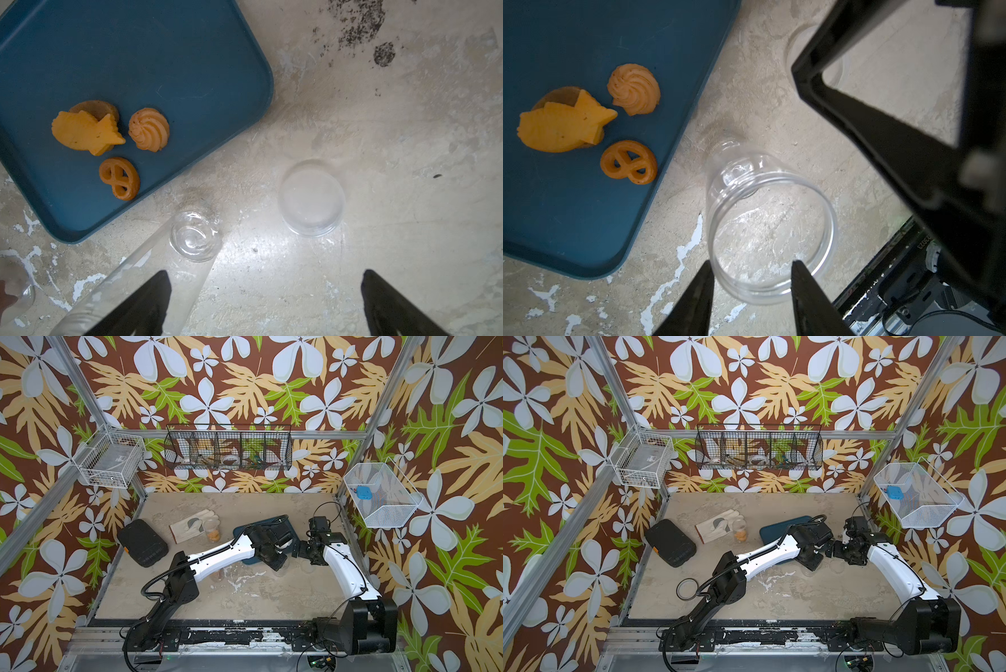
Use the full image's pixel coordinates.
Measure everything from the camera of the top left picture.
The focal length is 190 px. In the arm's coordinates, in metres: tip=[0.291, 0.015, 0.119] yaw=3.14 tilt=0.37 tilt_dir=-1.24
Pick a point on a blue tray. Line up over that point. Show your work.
Blue tray: pixel (169, 60)
Going straight down, the gripper lands at: (278, 210)
Error right in the image ≈ -0.109 m
Error up in the image ≈ 0.142 m
Image right, in the arm's axes = (cos(yaw), sin(yaw)) = (cos(3.14), sin(3.14)) = (-1.000, 0.002)
Image up, in the arm's axes = (-sin(yaw), cos(yaw)) = (-0.002, -1.000)
Move = error right × image right + error up × image up = -0.109 × (-1.000, 0.002) + 0.142 × (-0.002, -1.000) = (0.109, -0.142) m
New position = tip + move = (0.291, 0.015) + (0.109, -0.142) = (0.400, -0.127) m
Length of the move = √(0.109² + (-0.142)²) = 0.179 m
Lined up to begin with (within 0.02 m)? 0.179 ≥ 0.02, so no
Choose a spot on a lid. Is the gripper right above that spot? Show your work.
Lid: pixel (312, 199)
Going straight down, the gripper lands at: (278, 210)
Error right in the image ≈ 0.034 m
Error up in the image ≈ 0.014 m
Image right, in the arm's axes = (cos(yaw), sin(yaw)) = (cos(3.14), sin(3.14)) = (-1.000, 0.002)
Image up, in the arm's axes = (-sin(yaw), cos(yaw)) = (-0.002, -1.000)
Move = error right × image right + error up × image up = 0.034 × (-1.000, 0.002) + 0.014 × (-0.002, -1.000) = (-0.034, -0.014) m
New position = tip + move = (0.291, 0.015) + (-0.034, -0.014) = (0.257, 0.001) m
Length of the move = √((-0.034)² + (-0.014)²) = 0.037 m
Lined up (within 0.02 m)? 0.037 ≥ 0.02, so no
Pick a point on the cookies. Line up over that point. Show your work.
Cookies: pixel (149, 130)
Going straight down, the gripper lands at: (278, 210)
Error right in the image ≈ -0.128 m
Error up in the image ≈ 0.077 m
Image right, in the arm's axes = (cos(yaw), sin(yaw)) = (cos(3.14), sin(3.14)) = (-1.000, 0.002)
Image up, in the arm's axes = (-sin(yaw), cos(yaw)) = (-0.002, -1.000)
Move = error right × image right + error up × image up = -0.128 × (-1.000, 0.002) + 0.077 × (-0.002, -1.000) = (0.128, -0.077) m
New position = tip + move = (0.291, 0.015) + (0.128, -0.077) = (0.419, -0.062) m
Length of the move = √(0.128² + (-0.077)²) = 0.149 m
Lined up to begin with (within 0.02 m)? 0.149 ≥ 0.02, so no
